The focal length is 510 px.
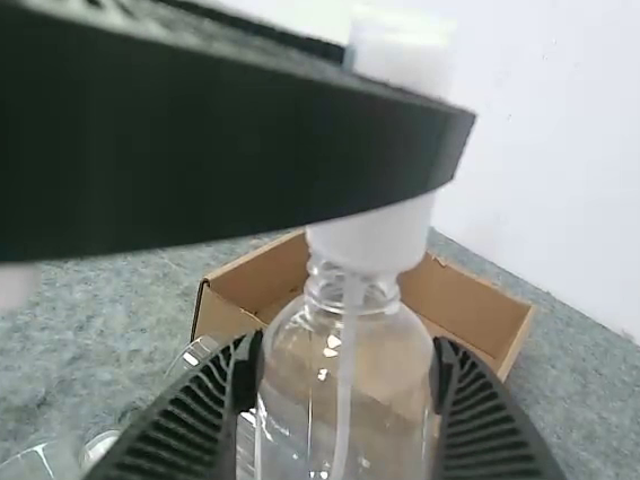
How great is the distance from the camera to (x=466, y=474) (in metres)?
0.082

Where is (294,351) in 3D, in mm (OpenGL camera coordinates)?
(-6, -25, -115)

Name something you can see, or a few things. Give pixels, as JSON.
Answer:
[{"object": "clear bottle", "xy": [342, 413]}]

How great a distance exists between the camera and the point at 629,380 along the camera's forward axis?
37.4 centimetres

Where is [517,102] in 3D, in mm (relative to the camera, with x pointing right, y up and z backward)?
(171, 119, -435)

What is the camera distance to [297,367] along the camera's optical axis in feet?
0.374

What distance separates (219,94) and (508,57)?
1.453 feet

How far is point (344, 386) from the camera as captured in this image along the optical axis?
110 mm

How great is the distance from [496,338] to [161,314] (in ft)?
0.724

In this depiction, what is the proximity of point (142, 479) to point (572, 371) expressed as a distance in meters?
0.361

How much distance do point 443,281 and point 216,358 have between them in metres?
0.266

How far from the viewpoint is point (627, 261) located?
0.414 m

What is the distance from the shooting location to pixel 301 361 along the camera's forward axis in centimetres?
11.4

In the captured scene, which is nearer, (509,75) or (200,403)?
(200,403)

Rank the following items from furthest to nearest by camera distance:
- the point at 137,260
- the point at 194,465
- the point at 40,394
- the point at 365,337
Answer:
1. the point at 137,260
2. the point at 40,394
3. the point at 365,337
4. the point at 194,465

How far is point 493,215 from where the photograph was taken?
0.473 metres

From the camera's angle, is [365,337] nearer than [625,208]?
Yes

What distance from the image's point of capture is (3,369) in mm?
255
